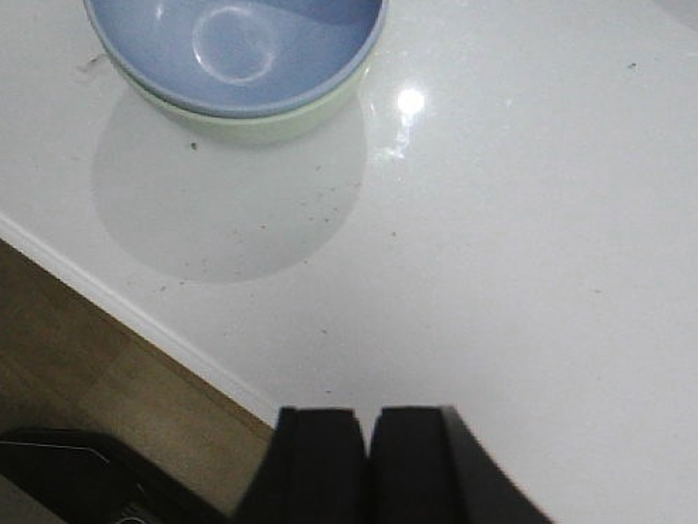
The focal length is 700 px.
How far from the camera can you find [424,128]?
375 mm

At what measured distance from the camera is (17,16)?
391mm

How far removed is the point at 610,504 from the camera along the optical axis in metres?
0.31

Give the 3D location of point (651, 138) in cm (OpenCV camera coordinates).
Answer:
(16.3, -6.6, 37.7)

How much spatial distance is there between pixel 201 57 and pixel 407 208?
13.4cm

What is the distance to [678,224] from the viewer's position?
14.16 inches

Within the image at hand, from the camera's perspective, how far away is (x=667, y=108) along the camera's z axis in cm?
38.3

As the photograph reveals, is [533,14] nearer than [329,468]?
No

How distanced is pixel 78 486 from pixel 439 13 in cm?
81.8

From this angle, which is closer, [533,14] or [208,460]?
[533,14]

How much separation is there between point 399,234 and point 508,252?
0.06 meters

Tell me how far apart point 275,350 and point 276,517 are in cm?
24.7

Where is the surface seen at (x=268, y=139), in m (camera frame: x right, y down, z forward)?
(-0.039, -0.059, 0.337)

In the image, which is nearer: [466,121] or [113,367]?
[466,121]

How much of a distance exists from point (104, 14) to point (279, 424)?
0.873 feet

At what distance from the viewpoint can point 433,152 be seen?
14.58 inches

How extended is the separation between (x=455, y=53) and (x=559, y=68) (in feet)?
0.19

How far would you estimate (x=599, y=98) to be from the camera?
38.4 centimetres

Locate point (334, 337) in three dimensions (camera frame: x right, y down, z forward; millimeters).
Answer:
(-7, 36, 335)

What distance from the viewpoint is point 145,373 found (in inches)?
43.91

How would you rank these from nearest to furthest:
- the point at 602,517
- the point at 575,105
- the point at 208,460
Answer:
the point at 602,517
the point at 575,105
the point at 208,460

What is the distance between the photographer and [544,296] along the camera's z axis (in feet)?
1.13

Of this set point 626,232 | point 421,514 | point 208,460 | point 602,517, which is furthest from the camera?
point 208,460
